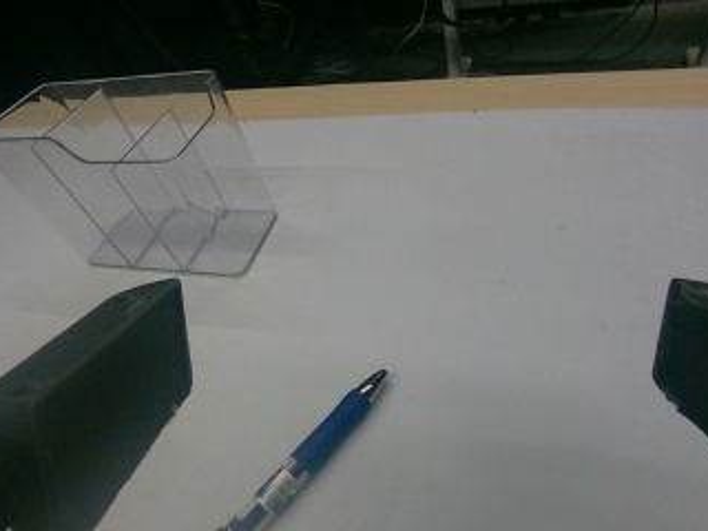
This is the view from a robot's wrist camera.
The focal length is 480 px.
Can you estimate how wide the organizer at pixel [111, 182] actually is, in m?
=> Around 0.134 meters across.
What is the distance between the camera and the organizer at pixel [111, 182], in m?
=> Somewhere near 0.248 meters.
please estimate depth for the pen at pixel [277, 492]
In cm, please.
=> The pen at pixel [277, 492] sits about 18.9 centimeters away.
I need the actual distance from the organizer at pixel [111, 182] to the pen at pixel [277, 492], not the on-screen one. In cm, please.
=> Around 17.5 centimeters.
